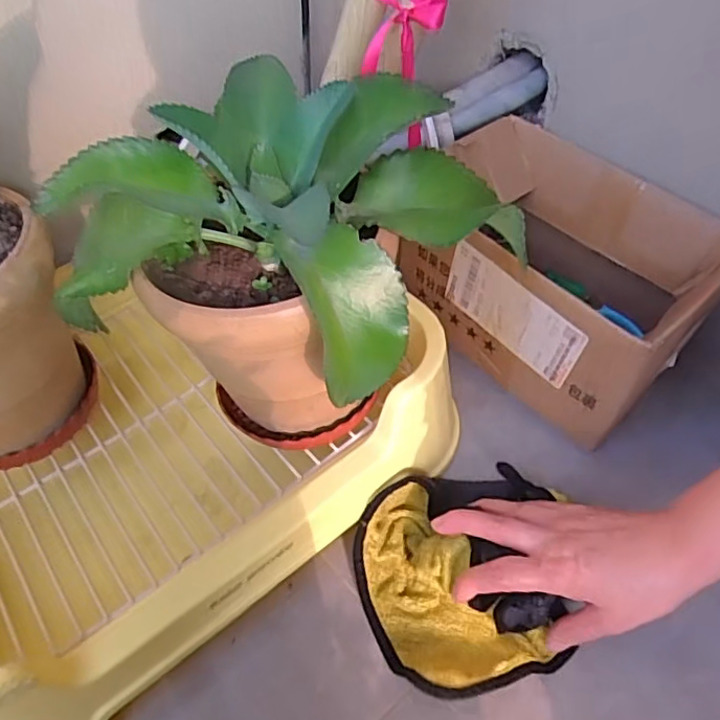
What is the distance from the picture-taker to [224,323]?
33.8 centimetres

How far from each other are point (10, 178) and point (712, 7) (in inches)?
21.19

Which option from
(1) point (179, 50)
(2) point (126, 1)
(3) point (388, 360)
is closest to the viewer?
(3) point (388, 360)

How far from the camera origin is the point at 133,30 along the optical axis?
0.509 m

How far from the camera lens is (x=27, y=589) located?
41.9cm

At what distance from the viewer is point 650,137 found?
0.473m

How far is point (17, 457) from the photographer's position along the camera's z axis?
466mm

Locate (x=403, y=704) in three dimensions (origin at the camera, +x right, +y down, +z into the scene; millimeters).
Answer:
(29, 234, 412)

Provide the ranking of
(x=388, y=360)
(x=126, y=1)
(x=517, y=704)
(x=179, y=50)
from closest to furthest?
(x=388, y=360), (x=517, y=704), (x=126, y=1), (x=179, y=50)

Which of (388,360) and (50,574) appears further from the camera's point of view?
(50,574)

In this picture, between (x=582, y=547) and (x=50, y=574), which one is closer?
(x=582, y=547)

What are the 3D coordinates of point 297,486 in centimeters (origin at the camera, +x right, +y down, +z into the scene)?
(-4.7, 9.4, 45.4)

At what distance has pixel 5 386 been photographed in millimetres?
420

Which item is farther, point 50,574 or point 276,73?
point 50,574

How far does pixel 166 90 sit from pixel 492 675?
1.797 feet

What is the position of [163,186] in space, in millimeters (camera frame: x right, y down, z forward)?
(-112, -99, 346)

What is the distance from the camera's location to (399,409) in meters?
0.449

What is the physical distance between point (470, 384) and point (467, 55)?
0.303 metres

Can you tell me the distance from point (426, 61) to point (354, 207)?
271 millimetres

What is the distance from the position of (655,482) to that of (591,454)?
0.055 meters

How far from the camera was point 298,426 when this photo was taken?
1.503 ft

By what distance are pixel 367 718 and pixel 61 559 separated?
0.245 meters

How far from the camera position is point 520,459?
20.86 inches
